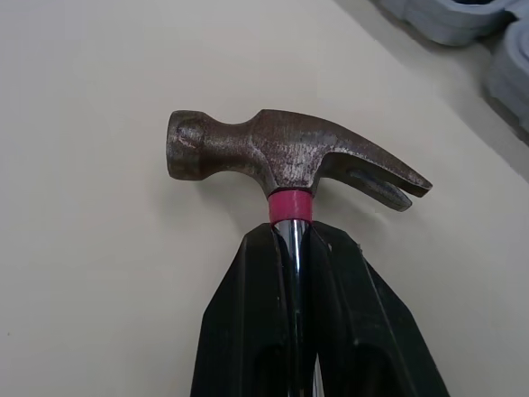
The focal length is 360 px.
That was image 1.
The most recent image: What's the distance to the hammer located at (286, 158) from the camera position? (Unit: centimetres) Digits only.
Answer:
9.8
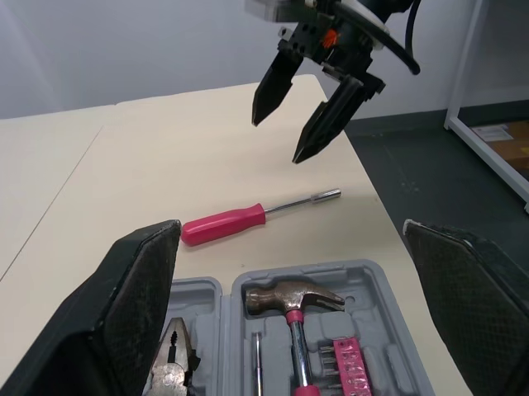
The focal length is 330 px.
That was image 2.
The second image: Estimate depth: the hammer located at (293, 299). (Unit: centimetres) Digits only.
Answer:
24.4
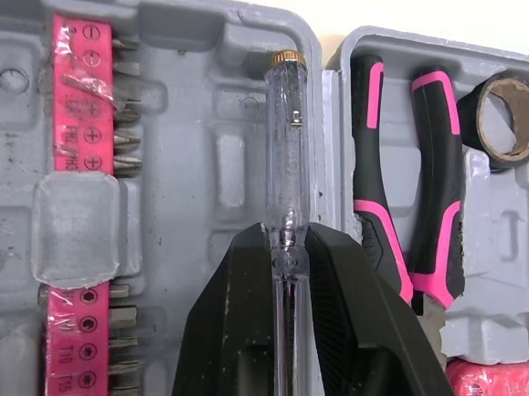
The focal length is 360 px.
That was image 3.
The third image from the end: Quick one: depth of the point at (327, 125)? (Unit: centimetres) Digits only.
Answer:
10.2
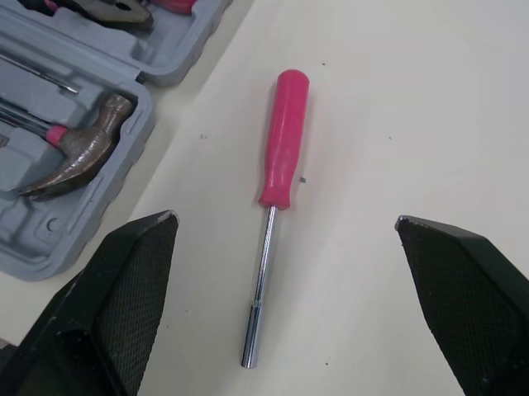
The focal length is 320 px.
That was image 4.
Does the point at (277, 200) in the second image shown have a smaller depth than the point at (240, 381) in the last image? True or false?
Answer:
false
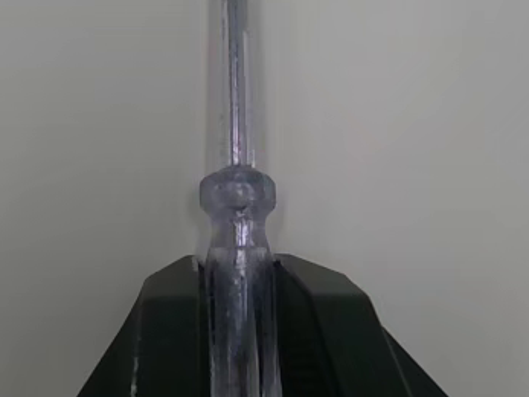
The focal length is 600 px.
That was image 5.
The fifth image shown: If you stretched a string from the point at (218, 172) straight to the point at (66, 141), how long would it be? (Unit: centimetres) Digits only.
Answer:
2.6
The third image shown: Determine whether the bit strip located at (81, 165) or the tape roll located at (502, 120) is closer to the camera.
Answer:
bit strip
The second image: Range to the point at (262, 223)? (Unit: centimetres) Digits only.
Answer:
33.2
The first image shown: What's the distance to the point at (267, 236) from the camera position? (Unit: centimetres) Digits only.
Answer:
8.7
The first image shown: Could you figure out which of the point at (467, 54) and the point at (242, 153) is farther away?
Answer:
point at (467, 54)
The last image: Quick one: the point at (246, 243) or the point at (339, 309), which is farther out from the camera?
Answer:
point at (246, 243)
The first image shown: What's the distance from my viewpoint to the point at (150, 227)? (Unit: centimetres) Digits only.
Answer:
11.6
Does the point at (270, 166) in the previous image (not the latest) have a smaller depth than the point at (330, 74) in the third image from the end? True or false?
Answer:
false
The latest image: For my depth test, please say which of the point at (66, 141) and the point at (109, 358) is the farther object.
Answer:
point at (66, 141)
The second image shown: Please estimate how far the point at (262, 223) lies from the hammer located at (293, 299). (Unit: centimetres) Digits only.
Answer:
10.5
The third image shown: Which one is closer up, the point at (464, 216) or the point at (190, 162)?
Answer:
point at (190, 162)
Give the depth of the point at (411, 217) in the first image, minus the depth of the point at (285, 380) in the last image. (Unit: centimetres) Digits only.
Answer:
2.7
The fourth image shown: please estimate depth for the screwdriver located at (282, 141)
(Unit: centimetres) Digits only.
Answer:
18.7
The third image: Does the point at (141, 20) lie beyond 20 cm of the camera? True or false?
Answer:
false
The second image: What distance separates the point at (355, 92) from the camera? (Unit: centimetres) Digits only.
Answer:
22.8
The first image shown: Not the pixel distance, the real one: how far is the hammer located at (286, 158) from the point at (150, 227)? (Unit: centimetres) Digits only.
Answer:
5.2
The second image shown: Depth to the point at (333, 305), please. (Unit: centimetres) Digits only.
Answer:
24.0
